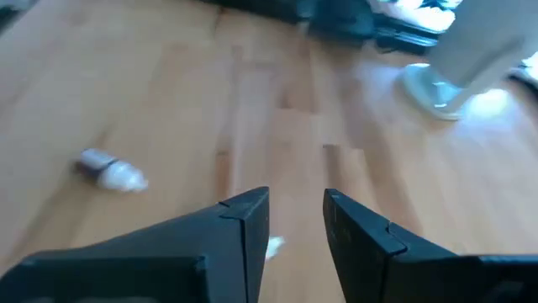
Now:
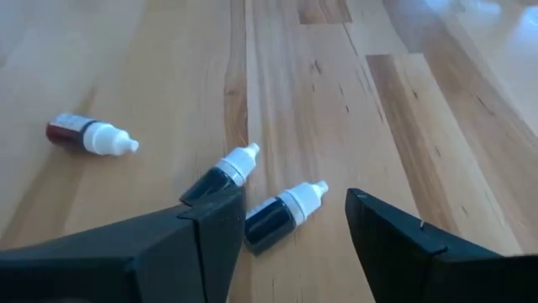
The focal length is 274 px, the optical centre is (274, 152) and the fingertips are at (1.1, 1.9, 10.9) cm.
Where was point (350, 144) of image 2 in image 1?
[303, 210]
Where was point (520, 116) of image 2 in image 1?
[414, 209]
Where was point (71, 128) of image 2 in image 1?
[99, 162]
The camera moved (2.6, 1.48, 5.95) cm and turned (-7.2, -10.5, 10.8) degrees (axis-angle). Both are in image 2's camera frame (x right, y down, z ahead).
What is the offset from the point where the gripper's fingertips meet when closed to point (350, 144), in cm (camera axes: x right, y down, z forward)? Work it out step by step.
Same point in image 1: (303, 210)
Lens distortion: small
Without the rotation = (303, 210) rotated by (7.2, 10.5, -10.8) degrees = (362, 165)
Disparity in y = 165 - 144 = 21 px
Pixels from centre = 165 - 152 = 13 px
Depth = (focal length · move down - pixels from centre · move ahead) / disparity = (274 · 1.48 - 13 · 5.95) / 21 = (405.52 - 77.35) / 21 = 328.17 / 21 = 15.6 cm
Right of the camera = (x - centre x) · depth / focal length = (350 - 274) · 15.6 / 274 = 4.3 cm
Down from the camera = (y - centre y) · depth / focal length = (144 - 152) · 15.6 / 274 = -0.5 cm
From the fingertips = (right, down, depth) - fingertips = (4.3, -0.5, 15.6) - (1.1, 1.9, 10.9) = (3.2, -2.4, 4.7) cm
Between the fingers? no
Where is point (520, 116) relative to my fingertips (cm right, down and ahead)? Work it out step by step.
Same point in image 1: (414, 209)
Lens distortion: small
Without the rotation = (414, 209) rotated by (7.2, 10.5, -10.8) degrees = (488, 144)
Disparity in x = 488 - 520 = -32 px
Pixels from centre = 488 - 274 = 214 px
Depth = (focal length · move right - pixels from centre · move ahead) / disparity = (274 · 2.6 - 214 · 5.95) / (-32) = (712.4 - 1273.3) / (-32) = -560.9 / (-32) = 17.5 cm
Right of the camera ≈ 16.0 cm
Down from the camera ≈ -2.3 cm
From the fingertips = (right, down, depth) - fingertips = (16.0, -2.3, 17.5) - (1.1, 1.9, 10.9) = (14.9, -4.2, 6.6) cm
Between the fingers? no
